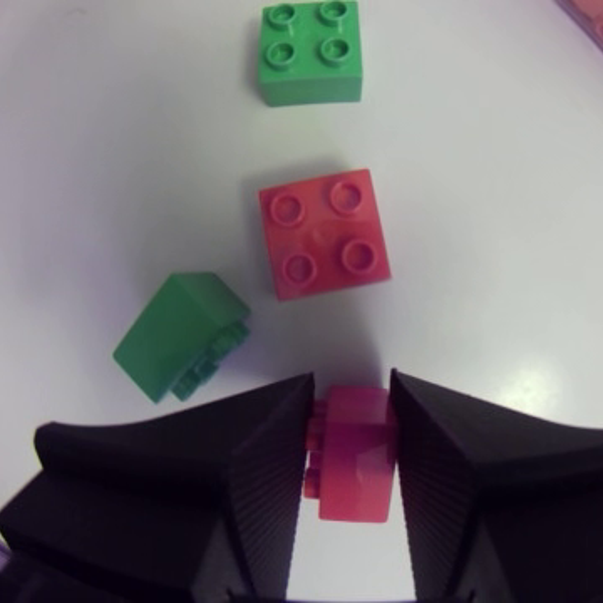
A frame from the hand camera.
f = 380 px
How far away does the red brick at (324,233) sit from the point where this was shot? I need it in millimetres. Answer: 101
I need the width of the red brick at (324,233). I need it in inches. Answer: 1.2
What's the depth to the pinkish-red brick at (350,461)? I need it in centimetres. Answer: 8.8
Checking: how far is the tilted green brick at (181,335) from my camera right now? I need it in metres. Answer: 0.090
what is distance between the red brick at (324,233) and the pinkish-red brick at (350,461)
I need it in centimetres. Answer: 6.0
